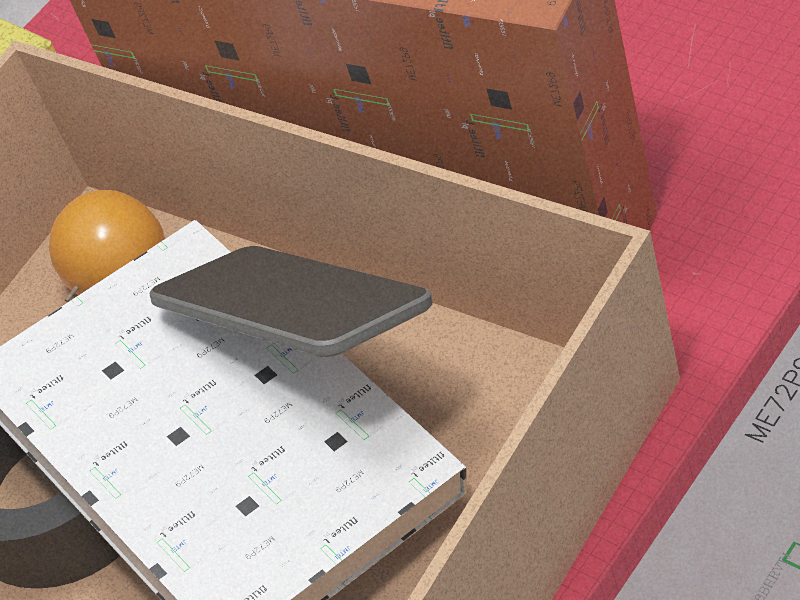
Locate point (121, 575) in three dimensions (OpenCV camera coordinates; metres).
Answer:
(-0.143, 0.141, 1.023)

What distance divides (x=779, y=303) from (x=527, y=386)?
0.138 meters

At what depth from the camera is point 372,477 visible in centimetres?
96.4

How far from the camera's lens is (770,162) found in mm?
1098

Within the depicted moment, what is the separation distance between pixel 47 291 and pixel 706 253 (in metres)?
0.380

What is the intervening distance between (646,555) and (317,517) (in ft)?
3.040

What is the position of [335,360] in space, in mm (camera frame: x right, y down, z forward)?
(-33, 31, 1009)

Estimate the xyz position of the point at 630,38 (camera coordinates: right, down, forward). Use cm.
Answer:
(13.7, -15.5, 118.1)

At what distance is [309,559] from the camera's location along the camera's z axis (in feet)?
3.073

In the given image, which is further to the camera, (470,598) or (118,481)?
(118,481)

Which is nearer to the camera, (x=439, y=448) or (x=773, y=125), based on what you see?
(x=439, y=448)

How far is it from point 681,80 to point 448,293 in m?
0.201

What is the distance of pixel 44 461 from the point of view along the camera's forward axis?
39.16 inches

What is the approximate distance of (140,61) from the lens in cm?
107.8

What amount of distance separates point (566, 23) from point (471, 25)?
46 millimetres

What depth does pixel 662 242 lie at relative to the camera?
3.544ft

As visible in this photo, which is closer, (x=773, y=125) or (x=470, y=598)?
(x=470, y=598)

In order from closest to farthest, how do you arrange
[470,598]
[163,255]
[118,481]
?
[470,598], [118,481], [163,255]

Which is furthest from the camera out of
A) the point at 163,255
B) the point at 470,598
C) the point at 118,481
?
the point at 163,255

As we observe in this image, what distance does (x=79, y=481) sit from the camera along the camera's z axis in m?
0.970

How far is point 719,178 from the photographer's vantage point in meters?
1.099

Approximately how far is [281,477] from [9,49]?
316mm

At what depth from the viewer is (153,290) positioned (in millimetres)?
1011
